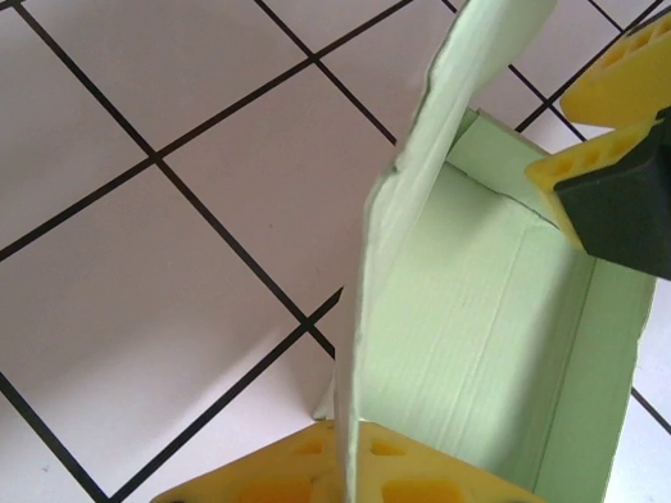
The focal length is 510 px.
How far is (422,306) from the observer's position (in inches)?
9.20

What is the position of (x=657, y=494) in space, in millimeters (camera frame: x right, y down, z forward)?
(151, 114, 232)

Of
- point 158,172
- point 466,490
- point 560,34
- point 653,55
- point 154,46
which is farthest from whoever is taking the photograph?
point 560,34

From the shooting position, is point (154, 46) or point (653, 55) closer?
point (653, 55)

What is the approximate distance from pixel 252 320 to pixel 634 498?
0.633 feet

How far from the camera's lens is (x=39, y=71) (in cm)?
22.6

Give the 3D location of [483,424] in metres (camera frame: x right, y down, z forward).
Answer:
(0.065, 0.077, 0.222)

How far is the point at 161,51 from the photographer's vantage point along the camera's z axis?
9.65 inches

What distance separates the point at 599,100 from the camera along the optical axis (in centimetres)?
22.0

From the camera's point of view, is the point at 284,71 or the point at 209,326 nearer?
the point at 209,326

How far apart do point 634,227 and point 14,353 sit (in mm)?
226

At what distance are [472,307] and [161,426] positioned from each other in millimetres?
146

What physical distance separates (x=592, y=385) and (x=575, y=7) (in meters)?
0.25

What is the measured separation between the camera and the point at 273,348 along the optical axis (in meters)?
0.21

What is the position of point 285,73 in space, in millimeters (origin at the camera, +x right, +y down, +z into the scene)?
(-25, -90, 260)

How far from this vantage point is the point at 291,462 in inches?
2.93

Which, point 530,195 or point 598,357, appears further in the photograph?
point 530,195

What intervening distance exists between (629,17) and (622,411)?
278 mm

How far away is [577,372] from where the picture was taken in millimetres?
237

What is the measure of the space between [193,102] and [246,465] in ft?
0.67

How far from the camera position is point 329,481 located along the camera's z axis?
0.07 m

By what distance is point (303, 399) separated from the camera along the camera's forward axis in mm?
207

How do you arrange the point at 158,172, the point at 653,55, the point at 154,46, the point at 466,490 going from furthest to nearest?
the point at 154,46 → the point at 158,172 → the point at 653,55 → the point at 466,490
